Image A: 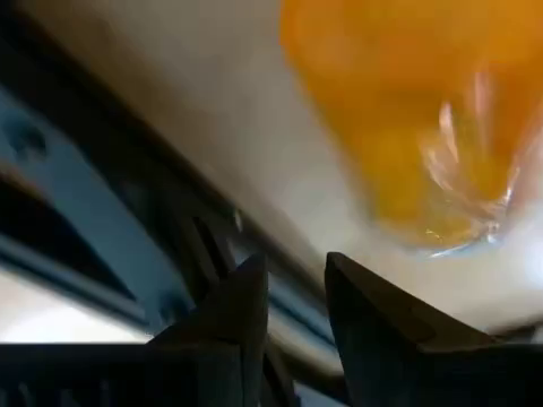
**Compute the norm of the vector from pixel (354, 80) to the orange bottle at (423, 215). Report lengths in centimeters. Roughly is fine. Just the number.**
6

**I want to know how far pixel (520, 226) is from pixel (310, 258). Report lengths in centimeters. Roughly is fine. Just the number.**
8

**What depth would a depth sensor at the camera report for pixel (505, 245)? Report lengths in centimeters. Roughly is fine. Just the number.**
15

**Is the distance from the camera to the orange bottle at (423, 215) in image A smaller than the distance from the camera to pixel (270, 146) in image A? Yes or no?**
no

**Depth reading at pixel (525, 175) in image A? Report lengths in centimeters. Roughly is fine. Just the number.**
12

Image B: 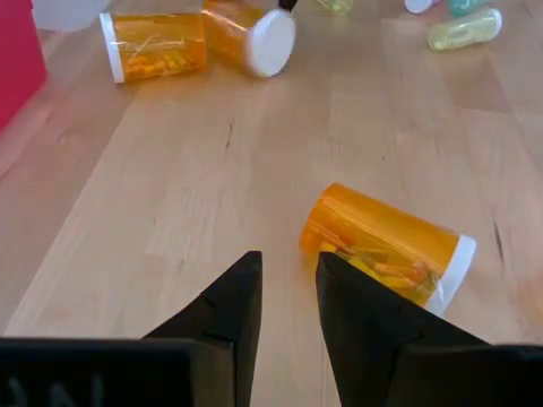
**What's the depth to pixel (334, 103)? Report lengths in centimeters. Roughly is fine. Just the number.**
26

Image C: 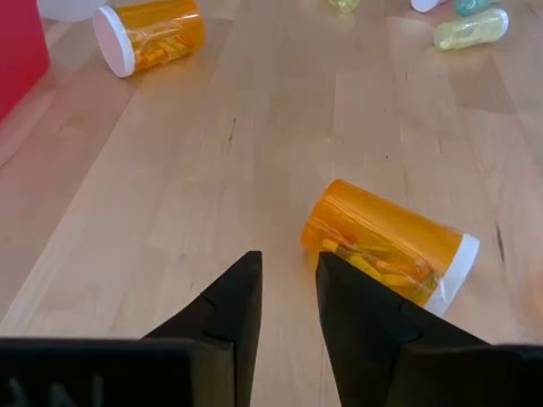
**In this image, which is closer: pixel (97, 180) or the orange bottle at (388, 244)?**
orange bottle at (388, 244)

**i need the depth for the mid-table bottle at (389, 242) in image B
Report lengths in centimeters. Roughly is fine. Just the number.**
16

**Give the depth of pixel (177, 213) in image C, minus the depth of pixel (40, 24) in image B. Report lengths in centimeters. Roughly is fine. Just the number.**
-10

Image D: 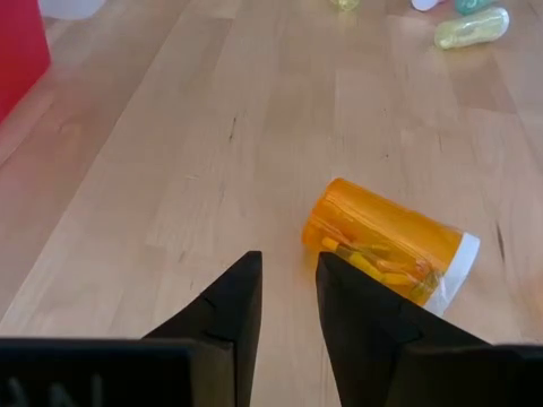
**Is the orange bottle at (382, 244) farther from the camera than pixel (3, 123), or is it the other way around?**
pixel (3, 123)

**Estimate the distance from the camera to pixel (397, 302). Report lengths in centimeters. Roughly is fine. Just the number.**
7

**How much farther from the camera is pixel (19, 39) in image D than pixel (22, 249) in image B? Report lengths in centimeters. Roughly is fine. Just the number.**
4

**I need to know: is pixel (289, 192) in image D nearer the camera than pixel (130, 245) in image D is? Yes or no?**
no

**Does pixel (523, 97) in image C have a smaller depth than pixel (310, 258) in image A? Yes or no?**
no

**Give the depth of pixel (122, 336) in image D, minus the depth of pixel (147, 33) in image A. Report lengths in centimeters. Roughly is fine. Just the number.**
7

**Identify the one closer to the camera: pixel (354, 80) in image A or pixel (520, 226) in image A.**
pixel (354, 80) in image A

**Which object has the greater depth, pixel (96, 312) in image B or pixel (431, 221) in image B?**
pixel (431, 221) in image B

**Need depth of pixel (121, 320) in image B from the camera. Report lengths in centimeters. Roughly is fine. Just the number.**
16

